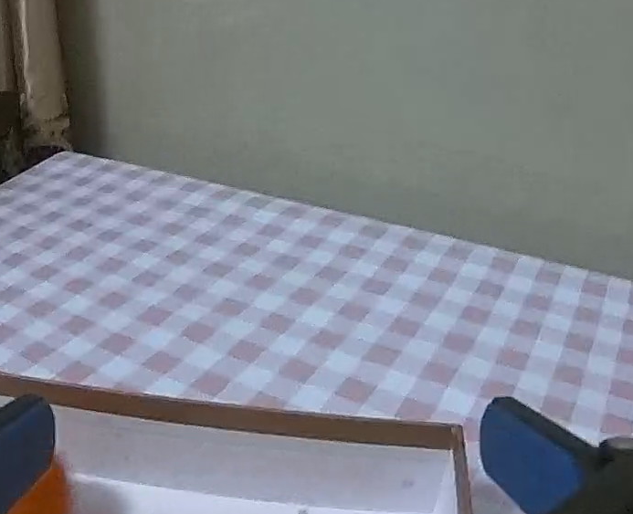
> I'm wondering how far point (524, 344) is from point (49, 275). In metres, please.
about 0.274 metres
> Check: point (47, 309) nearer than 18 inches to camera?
yep
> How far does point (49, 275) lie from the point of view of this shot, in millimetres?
about 387 millimetres
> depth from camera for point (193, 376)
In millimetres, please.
about 311 millimetres
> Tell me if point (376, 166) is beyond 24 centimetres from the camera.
yep
